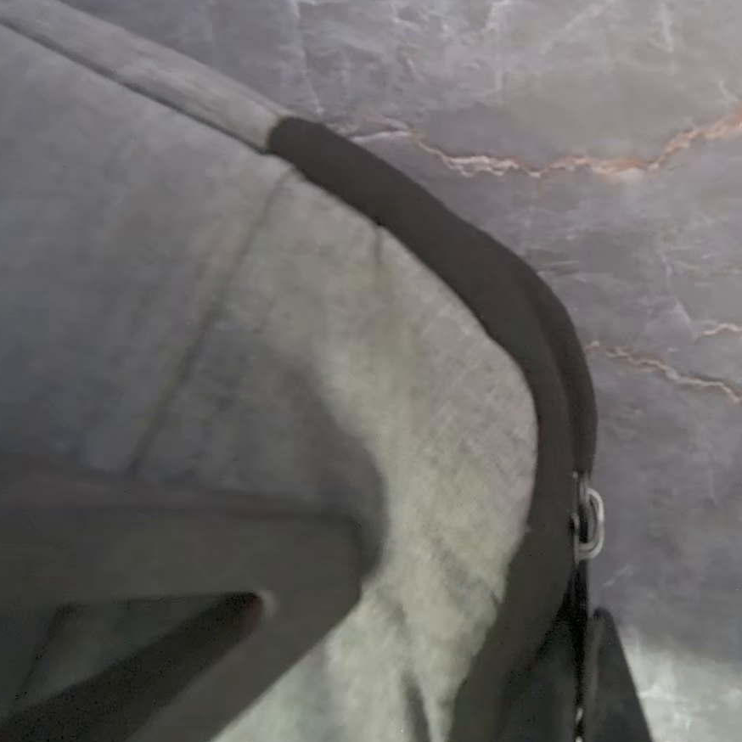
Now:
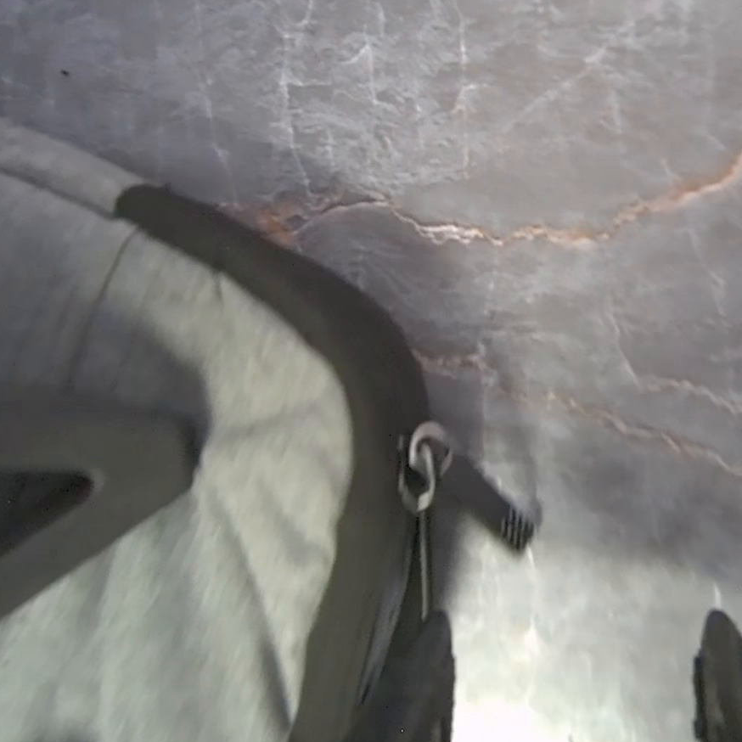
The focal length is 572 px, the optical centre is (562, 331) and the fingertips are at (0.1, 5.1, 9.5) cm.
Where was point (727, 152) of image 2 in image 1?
out of view
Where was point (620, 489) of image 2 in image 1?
[672, 445]
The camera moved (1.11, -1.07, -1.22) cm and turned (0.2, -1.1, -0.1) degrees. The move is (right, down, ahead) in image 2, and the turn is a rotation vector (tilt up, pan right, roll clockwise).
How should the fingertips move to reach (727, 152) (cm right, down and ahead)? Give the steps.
In image 1: out of view, so can't triangulate
Depth ≈ 12.1 cm
Right of the camera ≈ 3.5 cm
Down from the camera ≈ -3.5 cm
Offset = (right, down, depth) - fingertips = (3.5, -3.5, 12.1) - (0.1, 5.1, 9.5) = (3.4, -8.6, 2.6) cm
Between the fingers? no
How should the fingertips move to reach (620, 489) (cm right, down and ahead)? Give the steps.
In image 1: (672, 445)
Lens distortion: small
With the camera's turn undone = (672, 445) rotated by (-0.2, 1.1, 0.1) degrees = (683, 448)
Disparity in x = 683 - 620 = 63 px
Pixels from centre = 683 - 562 = 121 px
Depth = (focal length * move right - pixels from centre * move ahead) / disparity = (572 * 1.11 - 121 * (-1.22)) / 63 = (634.92 - (-147.62)) / 63 = 782.54 / 63 = 12.4 cm
Right of the camera ≈ 1.3 cm
Down from the camera ≈ 3.2 cm
Offset = (right, down, depth) - fingertips = (1.3, 3.2, 12.4) - (0.1, 5.1, 9.5) = (1.2, -1.9, 2.9) cm
Between the fingers? no
